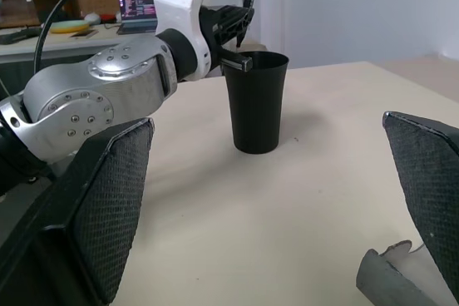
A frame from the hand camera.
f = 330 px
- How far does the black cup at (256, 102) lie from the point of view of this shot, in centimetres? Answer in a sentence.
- From the viewpoint of this photo, the black cup at (256, 102) is 37.4 cm away.
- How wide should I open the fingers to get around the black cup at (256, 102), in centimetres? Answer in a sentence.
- The true width of the black cup at (256, 102) is 6.3 cm.
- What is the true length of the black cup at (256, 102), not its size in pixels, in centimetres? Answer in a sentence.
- In real life, the black cup at (256, 102) is about 12.8 cm long.
